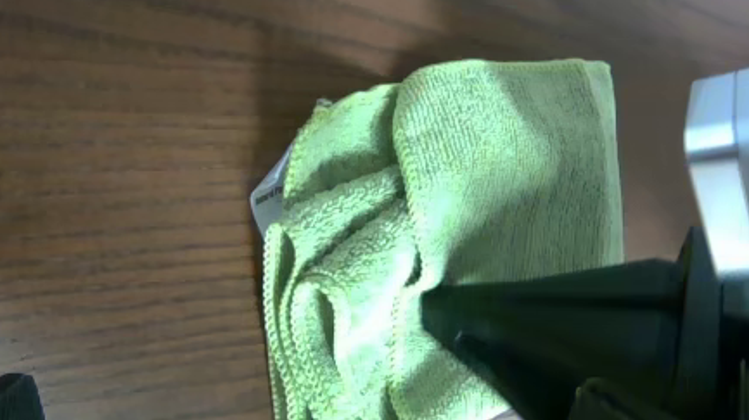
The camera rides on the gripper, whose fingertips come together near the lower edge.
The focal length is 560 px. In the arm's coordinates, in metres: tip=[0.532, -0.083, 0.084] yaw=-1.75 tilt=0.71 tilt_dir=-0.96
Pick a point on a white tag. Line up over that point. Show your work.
White tag: at (267, 197)
Going straight down, the gripper lands at: (145, 321)
Offset right in the picture ≈ 0.039 m
Offset up in the picture ≈ 0.040 m
Picture right, in the arm's axes = (cos(yaw), sin(yaw)) = (cos(-1.75), sin(-1.75)) = (-0.178, -0.984)
Picture up, in the arm's axes = (-sin(yaw), cos(yaw)) = (0.984, -0.178)
Move = offset right * picture right + offset up * picture up = 0.039 * (-0.178, -0.984) + 0.040 * (0.984, -0.178) = (0.032, -0.045) m
Goal = tip + move = (0.532, -0.083) + (0.032, -0.045) = (0.564, -0.128) m
Distance to move = sqrt(0.032^2 + (-0.045)^2) = 0.055 m
Lined up already (within 0.02 m)? 0.055 >= 0.02, so no
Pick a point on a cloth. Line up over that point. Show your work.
Cloth: at (452, 182)
Going straight down, the gripper lands at: (145, 321)
Offset right in the picture ≈ 0.092 m
Offset up in the picture ≈ 0.045 m
Picture right, in the arm's axes = (cos(yaw), sin(yaw)) = (cos(-1.75), sin(-1.75)) = (-0.178, -0.984)
Picture up, in the arm's axes = (-sin(yaw), cos(yaw)) = (0.984, -0.178)
Move = offset right * picture right + offset up * picture up = 0.092 * (-0.178, -0.984) + 0.045 * (0.984, -0.178) = (0.028, -0.099) m
Goal = tip + move = (0.532, -0.083) + (0.028, -0.099) = (0.560, -0.182) m
Distance to move = sqrt(0.028^2 + (-0.099)^2) = 0.103 m
Lined up already (within 0.02 m)? 0.103 >= 0.02, so no
